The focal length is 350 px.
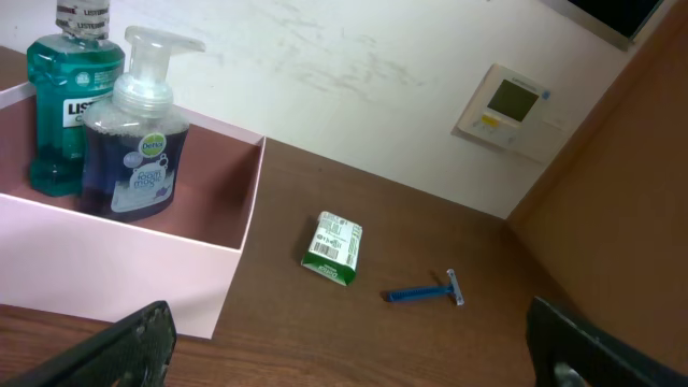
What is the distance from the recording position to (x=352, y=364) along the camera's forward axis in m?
0.294

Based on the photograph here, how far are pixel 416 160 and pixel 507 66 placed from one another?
0.725 feet

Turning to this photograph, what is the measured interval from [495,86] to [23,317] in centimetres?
65.6

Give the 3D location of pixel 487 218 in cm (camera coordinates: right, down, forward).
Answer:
(30.6, 5.4, 72.6)

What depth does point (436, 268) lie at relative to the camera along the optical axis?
1.576ft

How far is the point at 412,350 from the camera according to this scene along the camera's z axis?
33.4cm

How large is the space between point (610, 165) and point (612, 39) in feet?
0.708

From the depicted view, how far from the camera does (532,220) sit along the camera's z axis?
2.315 feet

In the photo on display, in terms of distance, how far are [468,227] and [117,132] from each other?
0.569m

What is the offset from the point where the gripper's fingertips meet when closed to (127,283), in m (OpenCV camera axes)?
(-0.135, 0.023, 0.125)

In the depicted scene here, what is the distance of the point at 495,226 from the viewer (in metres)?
0.708

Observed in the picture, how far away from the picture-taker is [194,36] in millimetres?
515

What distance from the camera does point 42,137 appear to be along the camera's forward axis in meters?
0.282

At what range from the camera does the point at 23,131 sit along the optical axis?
0.278 m

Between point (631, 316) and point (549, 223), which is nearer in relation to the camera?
point (631, 316)

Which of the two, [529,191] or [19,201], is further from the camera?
[529,191]

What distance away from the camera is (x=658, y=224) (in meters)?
0.501

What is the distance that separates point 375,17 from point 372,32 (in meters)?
0.021

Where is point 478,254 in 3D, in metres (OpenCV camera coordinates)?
(0.226, 0.100, 0.569)

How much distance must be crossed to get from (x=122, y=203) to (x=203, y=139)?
0.341 feet

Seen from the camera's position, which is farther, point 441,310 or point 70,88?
point 441,310

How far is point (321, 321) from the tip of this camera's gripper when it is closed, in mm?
240

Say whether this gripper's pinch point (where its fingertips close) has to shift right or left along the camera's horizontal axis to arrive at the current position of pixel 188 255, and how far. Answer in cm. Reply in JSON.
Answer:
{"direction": "left", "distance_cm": 9.3}

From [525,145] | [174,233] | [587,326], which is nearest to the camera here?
[587,326]

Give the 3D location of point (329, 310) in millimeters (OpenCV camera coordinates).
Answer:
(-11, 112, 334)

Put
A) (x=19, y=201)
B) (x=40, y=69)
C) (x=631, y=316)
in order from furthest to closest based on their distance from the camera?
(x=631, y=316) > (x=40, y=69) > (x=19, y=201)

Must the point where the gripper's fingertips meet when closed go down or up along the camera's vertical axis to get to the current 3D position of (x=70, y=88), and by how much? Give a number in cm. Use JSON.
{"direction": "up", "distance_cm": 11.4}
